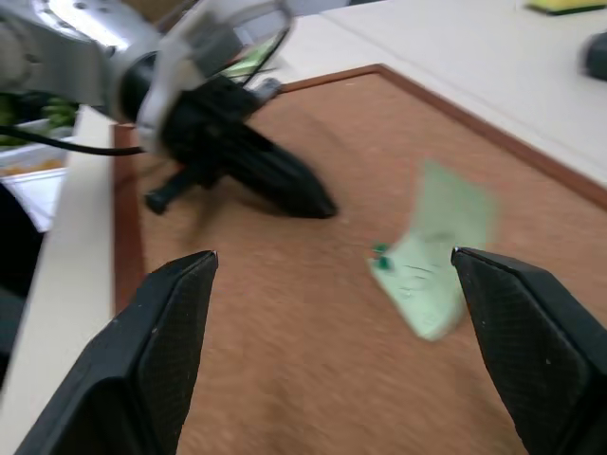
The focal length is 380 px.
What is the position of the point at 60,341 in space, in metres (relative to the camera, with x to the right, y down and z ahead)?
(-0.119, 0.057, 0.184)

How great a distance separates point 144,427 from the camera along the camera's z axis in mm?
60

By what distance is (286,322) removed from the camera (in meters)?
0.172

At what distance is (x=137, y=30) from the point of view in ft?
0.736

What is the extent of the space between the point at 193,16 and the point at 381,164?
15.2 cm

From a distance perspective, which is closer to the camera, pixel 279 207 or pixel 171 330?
pixel 171 330

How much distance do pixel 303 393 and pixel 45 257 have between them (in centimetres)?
18.8

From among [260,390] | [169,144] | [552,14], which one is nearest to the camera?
[260,390]

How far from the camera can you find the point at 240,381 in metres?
0.152

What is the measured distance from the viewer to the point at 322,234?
214 mm

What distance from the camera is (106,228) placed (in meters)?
0.246

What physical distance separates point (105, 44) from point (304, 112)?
169 millimetres

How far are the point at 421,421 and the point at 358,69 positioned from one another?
0.359 meters

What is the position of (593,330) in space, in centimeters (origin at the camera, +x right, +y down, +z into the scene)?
(4.9, 1.7, 6.1)

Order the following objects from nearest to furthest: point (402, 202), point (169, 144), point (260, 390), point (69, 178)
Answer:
point (260, 390)
point (169, 144)
point (402, 202)
point (69, 178)

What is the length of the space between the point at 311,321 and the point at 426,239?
8.0 cm

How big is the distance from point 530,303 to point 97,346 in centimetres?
7.8

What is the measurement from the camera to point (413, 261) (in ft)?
0.632

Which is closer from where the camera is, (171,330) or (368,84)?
(171,330)

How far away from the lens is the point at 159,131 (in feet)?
0.647

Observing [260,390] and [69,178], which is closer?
[260,390]

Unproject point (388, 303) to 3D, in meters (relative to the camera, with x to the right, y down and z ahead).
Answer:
(0.042, 0.036, 0.175)

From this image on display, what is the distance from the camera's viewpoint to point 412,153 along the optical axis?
27.1cm
